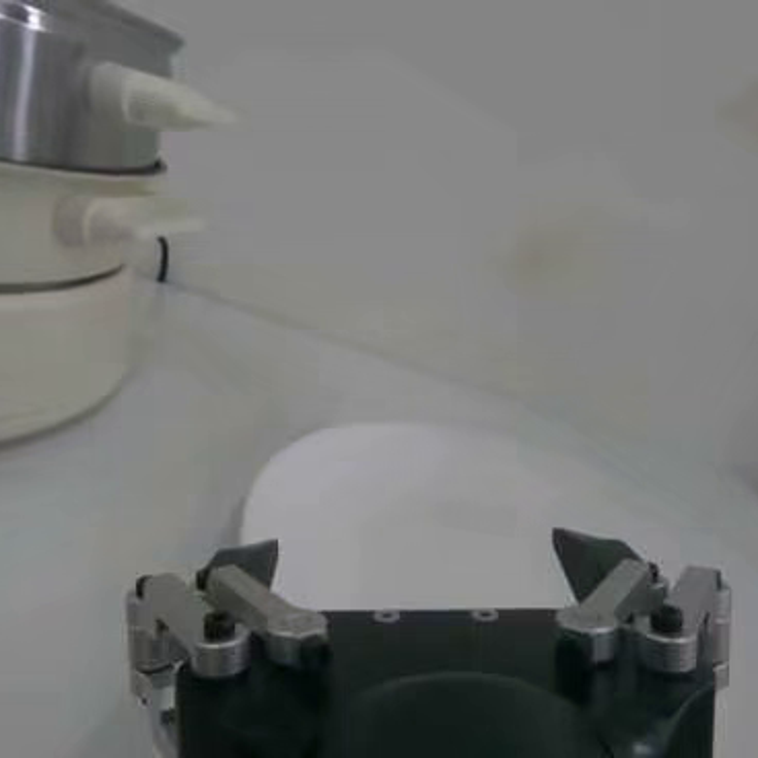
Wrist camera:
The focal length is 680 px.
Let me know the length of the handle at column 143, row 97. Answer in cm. 6.7 cm.
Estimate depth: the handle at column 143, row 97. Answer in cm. 30.9 cm.
